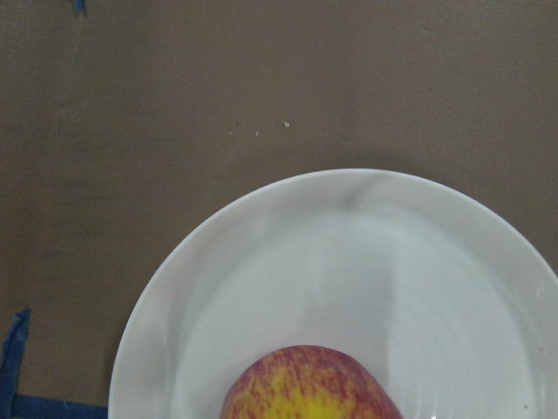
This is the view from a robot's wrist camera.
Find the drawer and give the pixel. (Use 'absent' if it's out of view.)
absent
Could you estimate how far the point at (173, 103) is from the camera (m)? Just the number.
0.174
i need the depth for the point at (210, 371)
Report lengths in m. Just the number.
0.165
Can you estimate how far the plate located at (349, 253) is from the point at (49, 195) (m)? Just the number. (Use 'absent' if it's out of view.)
0.129
